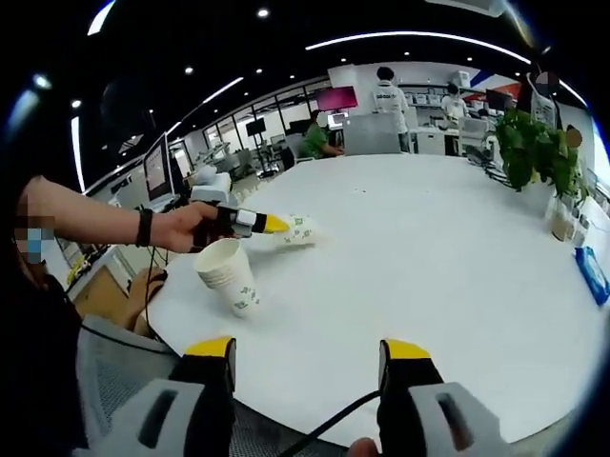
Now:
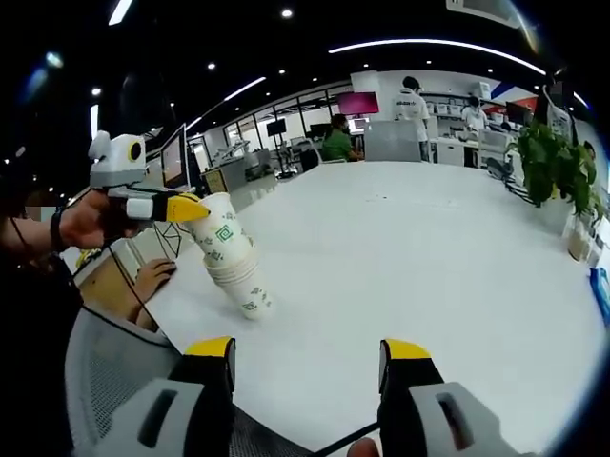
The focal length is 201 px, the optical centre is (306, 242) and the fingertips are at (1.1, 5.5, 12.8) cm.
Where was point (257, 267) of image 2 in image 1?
[246, 267]
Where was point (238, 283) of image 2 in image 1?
[229, 284]
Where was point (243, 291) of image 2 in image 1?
[234, 291]
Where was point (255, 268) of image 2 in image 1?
[245, 269]
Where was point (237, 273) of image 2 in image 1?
[227, 275]
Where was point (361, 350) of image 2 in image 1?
[353, 343]
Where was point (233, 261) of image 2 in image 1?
[222, 263]
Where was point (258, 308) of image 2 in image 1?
[249, 307]
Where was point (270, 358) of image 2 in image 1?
[265, 353]
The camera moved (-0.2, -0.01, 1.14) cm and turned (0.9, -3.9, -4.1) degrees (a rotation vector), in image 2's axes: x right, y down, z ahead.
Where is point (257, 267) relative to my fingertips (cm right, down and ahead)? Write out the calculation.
Same point in image 1: (246, 267)
Lens distortion: small
Without the rotation = (246, 267) rotated by (-0.9, 3.9, 4.1) degrees = (259, 266)
Shift in x = 259 - 257 = 2 px, too small to triangulate
Estimated depth ≈ 25.2 cm
Right of the camera ≈ -6.4 cm
Down from the camera ≈ 3.2 cm
Offset = (right, down, depth) - fingertips = (-6.4, 3.2, 25.2) - (1.1, 5.5, 12.8) = (-7.5, -2.3, 12.4) cm
Between the fingers? no
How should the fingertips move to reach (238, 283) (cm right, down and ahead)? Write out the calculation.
Same point in image 1: (229, 284)
Lens distortion: small
Without the rotation = (229, 284) rotated by (-0.9, 3.9, 4.1) degrees = (241, 281)
Shift in x = 241 - 238 = 3 px, too small to triangulate
Estimated depth ≈ 23.6 cm
Right of the camera ≈ -8.4 cm
Down from the camera ≈ 5.1 cm
Offset = (right, down, depth) - fingertips = (-8.4, 5.1, 23.6) - (1.1, 5.5, 12.8) = (-9.5, -0.4, 10.8) cm
Between the fingers? no
